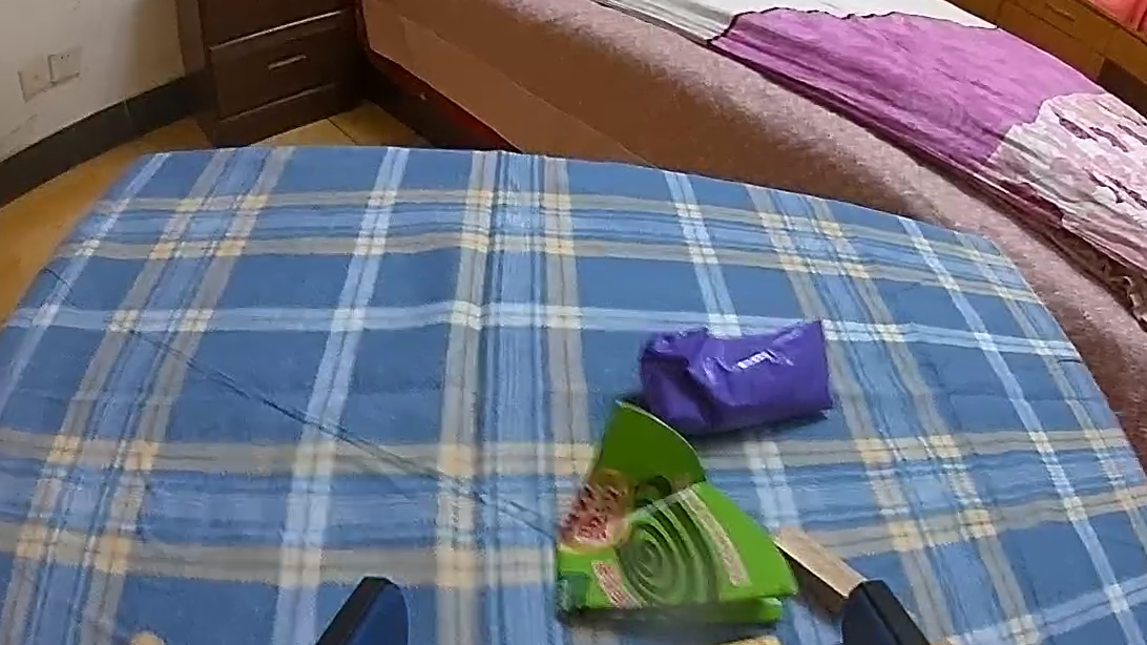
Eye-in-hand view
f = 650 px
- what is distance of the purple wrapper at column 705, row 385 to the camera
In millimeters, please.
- approximately 213mm
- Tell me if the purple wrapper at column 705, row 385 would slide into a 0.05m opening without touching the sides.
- yes
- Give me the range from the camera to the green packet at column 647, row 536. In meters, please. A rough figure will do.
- approximately 0.19m
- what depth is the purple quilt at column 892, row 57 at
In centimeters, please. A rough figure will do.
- approximately 80cm
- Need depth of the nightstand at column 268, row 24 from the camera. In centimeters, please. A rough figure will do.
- approximately 112cm
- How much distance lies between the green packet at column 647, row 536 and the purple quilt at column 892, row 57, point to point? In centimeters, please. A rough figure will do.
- approximately 92cm
